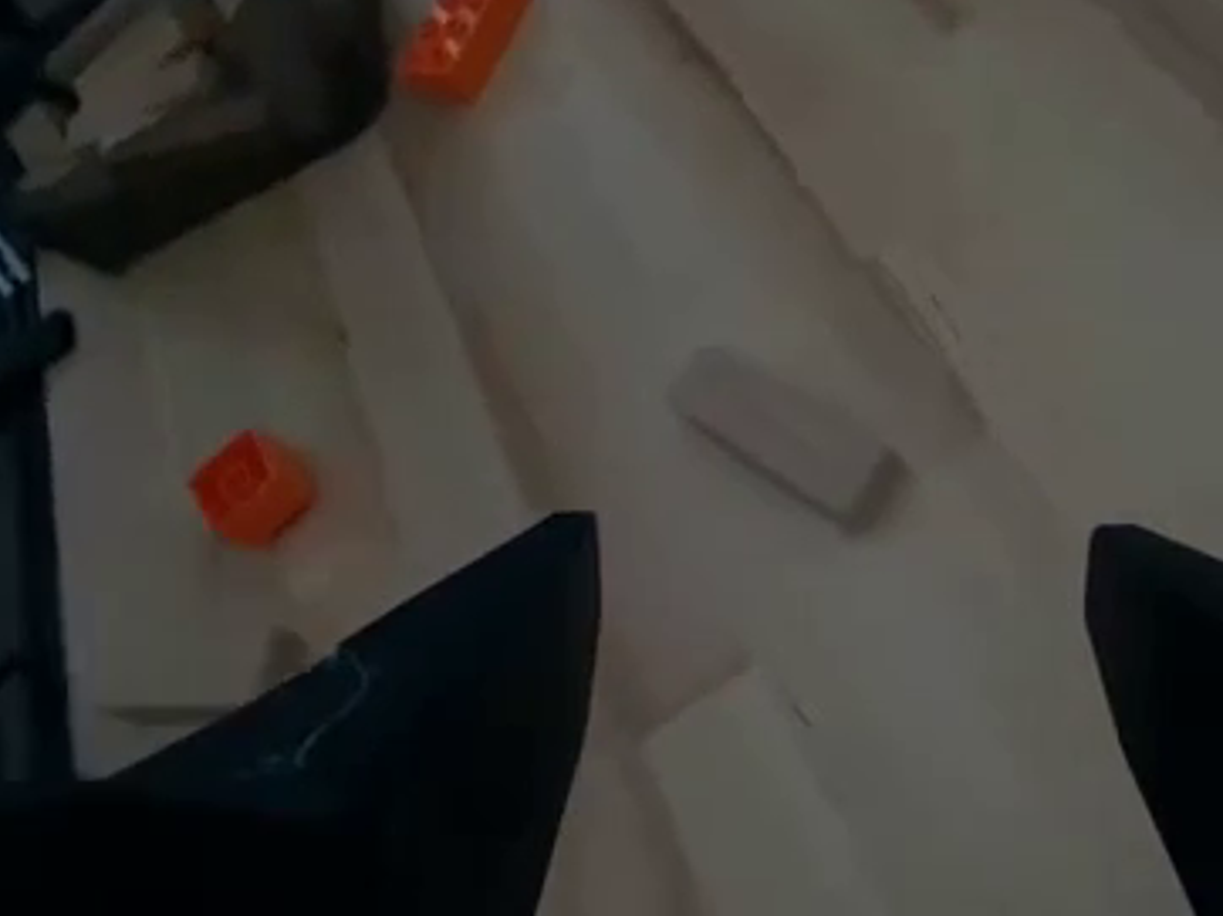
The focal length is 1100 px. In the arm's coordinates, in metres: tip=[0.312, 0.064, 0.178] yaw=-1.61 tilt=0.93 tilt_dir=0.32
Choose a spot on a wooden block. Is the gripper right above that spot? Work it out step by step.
Wooden block: at (785, 430)
Spot straight below the gripper: (1131, 781)
Gap right in the picture ≈ -0.083 m
Gap up in the picture ≈ 0.102 m
Picture right, in the arm's axes = (cos(yaw), sin(yaw)) = (cos(-1.61), sin(-1.61)) = (-0.039, -0.999)
Picture up, in the arm's axes = (-sin(yaw), cos(yaw)) = (0.999, -0.039)
Move = gap right × picture right + gap up × picture up = -0.083 × (-0.039, -0.999) + 0.102 × (0.999, -0.039) = (0.105, 0.079) m
New position = tip + move = (0.312, 0.064) + (0.105, 0.079) = (0.417, 0.143) m
Length of the move = √(0.105² + 0.079²) = 0.131 m
Lined up (within 0.02 m)? 0.131 ≥ 0.02, so no
